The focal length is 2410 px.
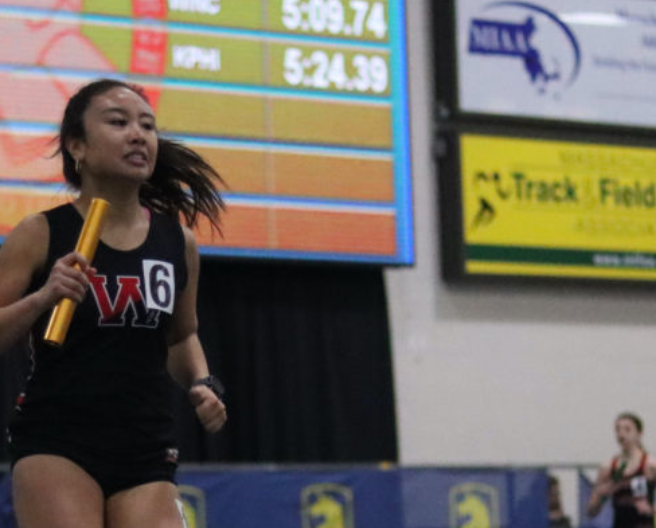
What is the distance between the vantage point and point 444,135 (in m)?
29.2

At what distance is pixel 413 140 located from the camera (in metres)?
29.2

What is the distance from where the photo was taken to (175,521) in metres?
6.64

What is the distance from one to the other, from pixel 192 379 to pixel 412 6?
23020 mm

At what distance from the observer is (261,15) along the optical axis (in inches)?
995

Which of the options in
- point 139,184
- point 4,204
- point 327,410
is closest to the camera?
point 139,184

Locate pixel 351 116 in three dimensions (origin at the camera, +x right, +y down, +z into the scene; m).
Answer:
(0.25, -1.58, 25.91)

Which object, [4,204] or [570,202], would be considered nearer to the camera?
[4,204]

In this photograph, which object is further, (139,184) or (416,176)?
(416,176)

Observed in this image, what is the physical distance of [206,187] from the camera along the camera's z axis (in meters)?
7.03

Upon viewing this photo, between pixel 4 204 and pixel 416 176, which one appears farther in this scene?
pixel 416 176

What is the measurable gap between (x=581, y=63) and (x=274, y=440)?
6344 mm

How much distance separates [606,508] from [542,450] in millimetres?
3259

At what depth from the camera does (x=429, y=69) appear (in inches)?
1161

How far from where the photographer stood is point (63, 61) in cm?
2384

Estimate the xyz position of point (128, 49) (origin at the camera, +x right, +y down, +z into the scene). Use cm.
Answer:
(-201, -217, 2429)

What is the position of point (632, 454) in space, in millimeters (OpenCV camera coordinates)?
(2216, 1390, 17574)

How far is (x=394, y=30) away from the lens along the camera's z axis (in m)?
26.1

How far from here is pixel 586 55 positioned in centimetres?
3031

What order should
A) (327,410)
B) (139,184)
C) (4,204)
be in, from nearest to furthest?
1. (139,184)
2. (4,204)
3. (327,410)

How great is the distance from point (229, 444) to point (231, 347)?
113 centimetres

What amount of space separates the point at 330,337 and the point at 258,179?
136 inches

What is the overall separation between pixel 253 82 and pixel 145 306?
18.7m
